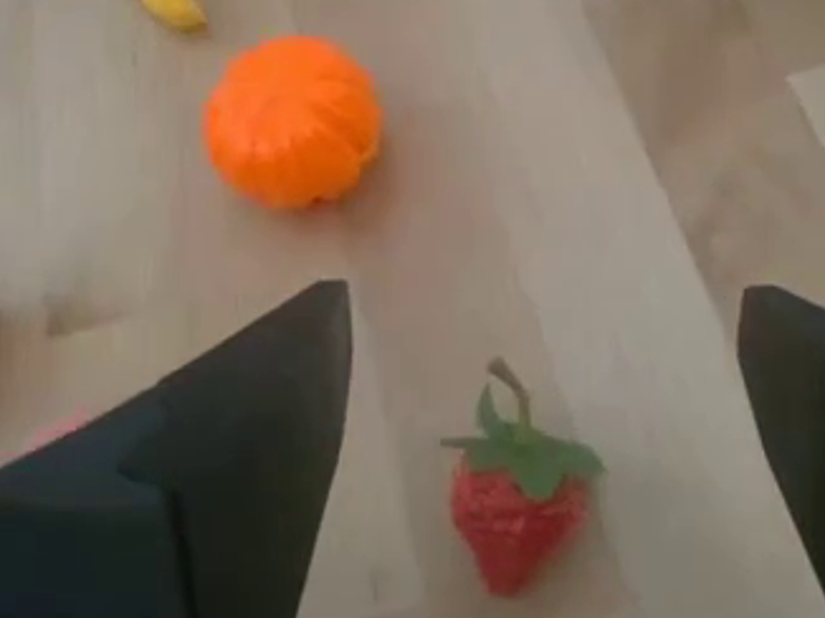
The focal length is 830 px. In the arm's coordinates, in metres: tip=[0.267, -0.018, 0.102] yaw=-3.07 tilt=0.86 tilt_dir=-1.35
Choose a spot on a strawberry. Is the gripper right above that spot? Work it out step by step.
Strawberry: at (514, 497)
Going straight down, the gripper lands at: (591, 461)
Error right in the picture ≈ -0.018 m
Error up in the picture ≈ -0.008 m
Picture right, in the arm's axes = (cos(yaw), sin(yaw)) = (cos(-3.07), sin(-3.07)) = (-0.997, -0.072)
Picture up, in the arm's axes = (-sin(yaw), cos(yaw)) = (0.072, -0.997)
Move = error right · picture right + error up · picture up = -0.018 · (-0.997, -0.072) + (-0.008) · (0.072, -0.997) = (0.017, 0.009) m
Target = tip + move = (0.267, -0.018) + (0.017, 0.009) = (0.284, -0.009) m
Distance to move = √(0.017² + 0.009²) = 0.019 m
Lined up (within 0.02 m)? 0.019 < 0.02, so yes
